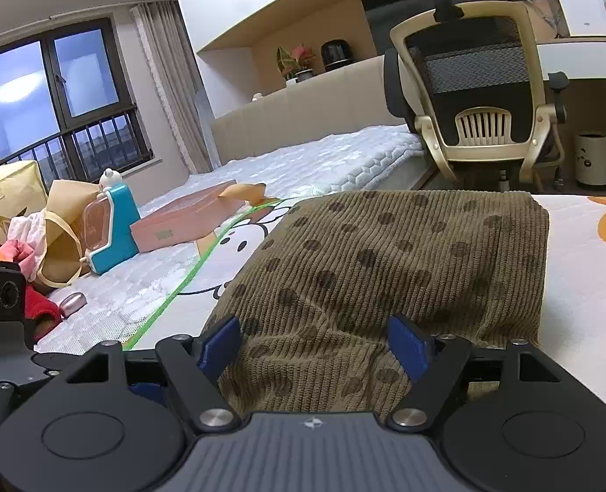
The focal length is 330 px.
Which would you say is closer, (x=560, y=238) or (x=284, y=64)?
(x=560, y=238)

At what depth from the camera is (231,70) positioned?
2132mm

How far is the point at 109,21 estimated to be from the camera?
213.9 cm

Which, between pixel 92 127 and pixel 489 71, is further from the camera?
pixel 92 127

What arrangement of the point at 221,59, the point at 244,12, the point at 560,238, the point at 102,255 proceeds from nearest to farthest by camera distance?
the point at 560,238 < the point at 102,255 < the point at 244,12 < the point at 221,59

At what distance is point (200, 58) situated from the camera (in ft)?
6.462

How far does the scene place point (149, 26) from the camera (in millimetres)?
2285

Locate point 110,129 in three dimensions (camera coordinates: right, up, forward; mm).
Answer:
(-1671, 1005, 2351)

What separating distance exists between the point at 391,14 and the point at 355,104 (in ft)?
2.169

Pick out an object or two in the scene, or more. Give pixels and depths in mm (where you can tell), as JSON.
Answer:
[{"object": "bed", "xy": [594, 321]}, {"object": "office chair", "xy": [480, 101], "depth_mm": 835}, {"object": "cartoon-print bedsheet", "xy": [243, 250]}]

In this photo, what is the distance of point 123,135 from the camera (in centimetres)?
243.3

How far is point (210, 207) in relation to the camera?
0.628 m

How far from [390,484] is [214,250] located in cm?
45.1

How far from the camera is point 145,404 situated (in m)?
0.057

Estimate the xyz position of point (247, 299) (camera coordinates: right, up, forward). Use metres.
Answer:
(-0.027, -0.026, 0.159)

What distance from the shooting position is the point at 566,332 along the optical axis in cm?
13.9

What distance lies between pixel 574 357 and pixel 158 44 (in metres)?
3.296

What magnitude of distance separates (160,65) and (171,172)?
1.016m
